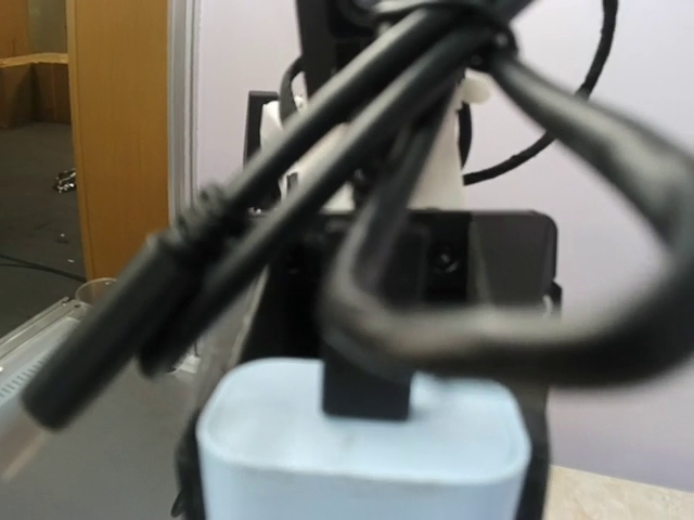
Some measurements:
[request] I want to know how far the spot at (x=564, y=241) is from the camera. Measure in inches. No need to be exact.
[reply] 24in
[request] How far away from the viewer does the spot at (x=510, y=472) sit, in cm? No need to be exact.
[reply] 6cm
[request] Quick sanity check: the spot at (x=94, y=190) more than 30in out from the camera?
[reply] yes
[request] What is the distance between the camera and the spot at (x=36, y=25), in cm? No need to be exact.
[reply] 412cm
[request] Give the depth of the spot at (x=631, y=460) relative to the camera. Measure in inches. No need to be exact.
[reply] 27in
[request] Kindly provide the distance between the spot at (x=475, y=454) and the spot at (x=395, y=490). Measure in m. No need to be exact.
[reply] 0.01m
